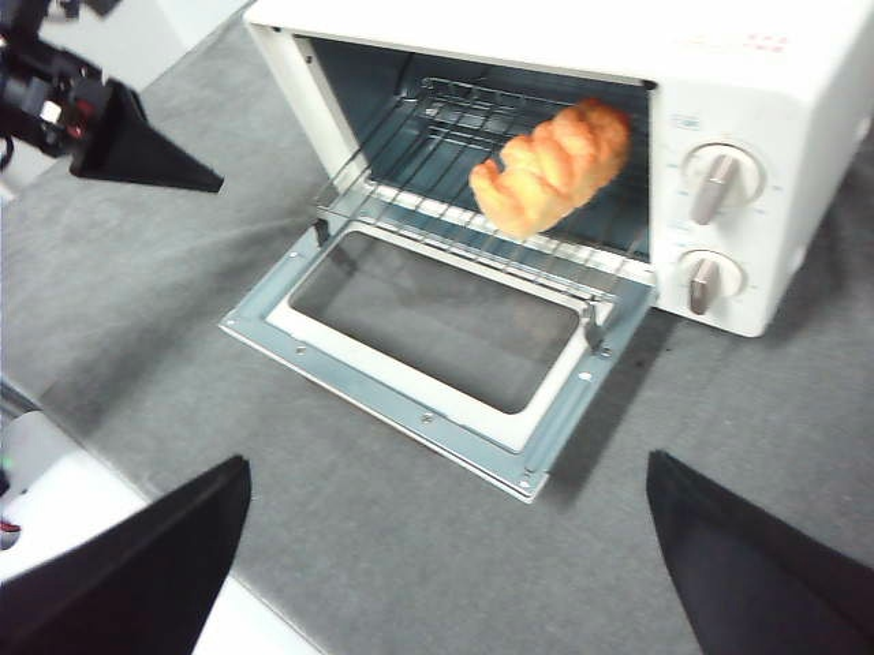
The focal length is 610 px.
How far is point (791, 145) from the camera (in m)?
0.26
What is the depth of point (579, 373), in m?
0.38
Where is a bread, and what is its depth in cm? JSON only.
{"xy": [555, 164], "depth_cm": 37.4}
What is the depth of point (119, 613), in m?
0.08
